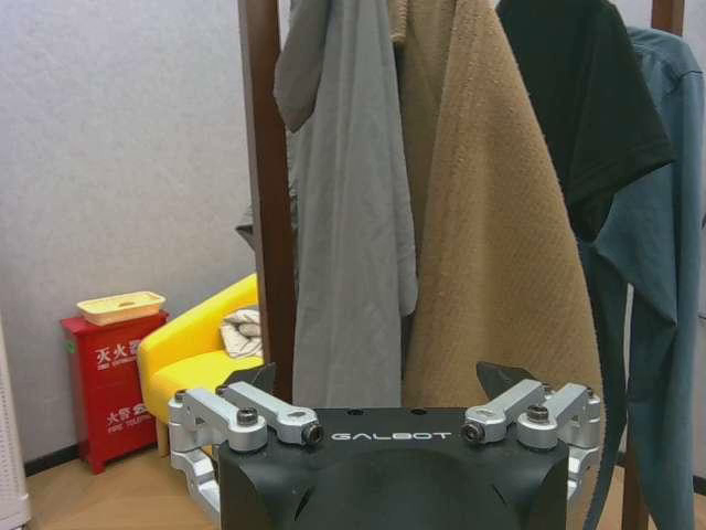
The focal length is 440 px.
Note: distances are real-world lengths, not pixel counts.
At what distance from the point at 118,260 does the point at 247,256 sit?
60.6 cm

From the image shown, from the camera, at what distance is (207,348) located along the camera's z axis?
6.002 feet

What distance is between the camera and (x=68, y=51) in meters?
1.63

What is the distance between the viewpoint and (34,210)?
5.258 feet

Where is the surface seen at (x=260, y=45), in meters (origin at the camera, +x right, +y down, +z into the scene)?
(-0.098, -0.235, 0.451)

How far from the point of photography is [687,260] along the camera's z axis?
49.2 cm

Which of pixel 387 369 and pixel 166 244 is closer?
pixel 387 369

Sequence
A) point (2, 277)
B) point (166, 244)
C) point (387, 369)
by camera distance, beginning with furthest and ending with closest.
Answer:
point (166, 244)
point (2, 277)
point (387, 369)

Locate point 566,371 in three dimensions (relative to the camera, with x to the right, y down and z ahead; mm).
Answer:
(166, 79, 339)

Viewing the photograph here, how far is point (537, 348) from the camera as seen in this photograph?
345mm

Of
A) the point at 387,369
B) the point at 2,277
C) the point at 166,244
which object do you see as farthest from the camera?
the point at 166,244

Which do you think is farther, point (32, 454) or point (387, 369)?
point (32, 454)

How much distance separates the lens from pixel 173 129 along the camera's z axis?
1938 mm

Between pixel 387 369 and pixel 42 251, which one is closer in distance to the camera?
pixel 387 369

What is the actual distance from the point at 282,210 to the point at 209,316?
1478mm

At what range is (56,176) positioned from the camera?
1643 mm

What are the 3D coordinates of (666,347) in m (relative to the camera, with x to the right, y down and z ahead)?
(0.372, 0.091, 0.512)

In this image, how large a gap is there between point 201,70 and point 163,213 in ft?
2.26

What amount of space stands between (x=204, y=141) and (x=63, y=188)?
2.077ft

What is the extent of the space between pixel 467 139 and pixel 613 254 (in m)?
0.29

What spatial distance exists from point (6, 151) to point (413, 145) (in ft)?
5.72

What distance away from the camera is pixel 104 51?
5.618 ft

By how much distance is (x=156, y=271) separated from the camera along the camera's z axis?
6.365ft
